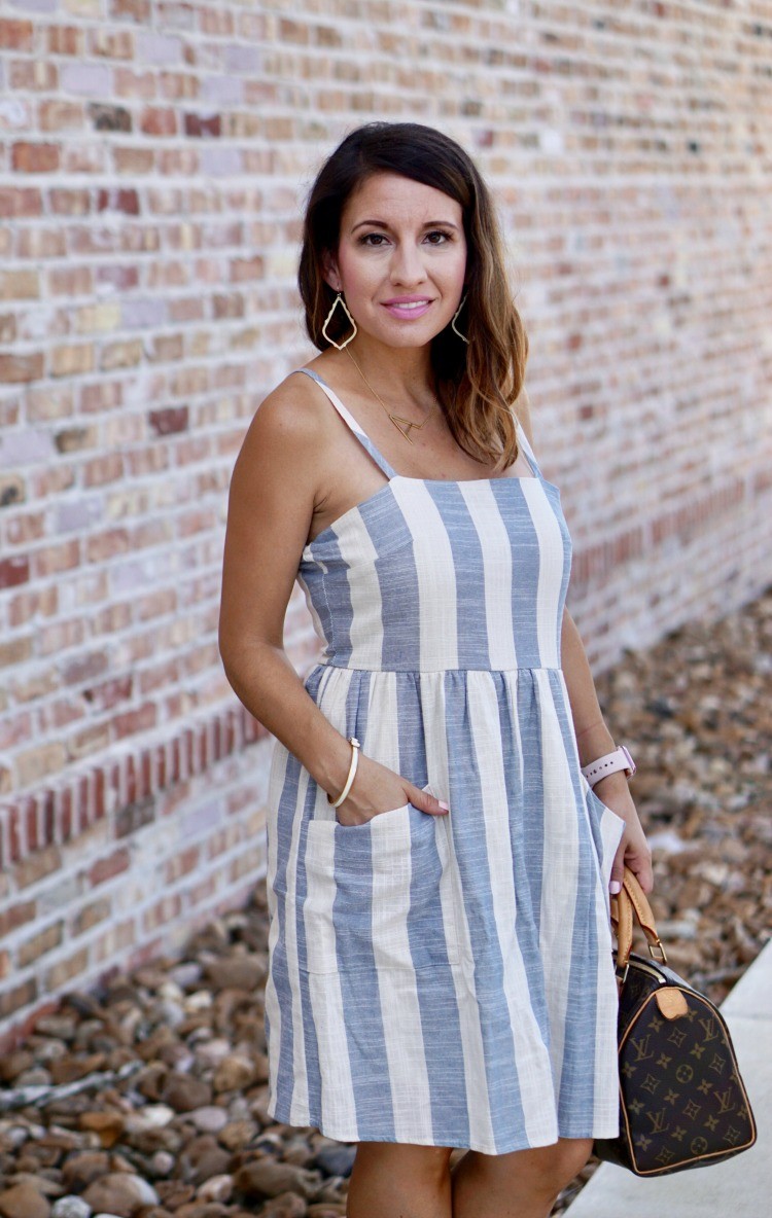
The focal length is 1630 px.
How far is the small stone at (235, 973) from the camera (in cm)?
399.2
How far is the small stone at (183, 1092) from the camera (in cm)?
344.3
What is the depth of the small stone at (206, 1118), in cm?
339.3
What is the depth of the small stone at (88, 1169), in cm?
313.7
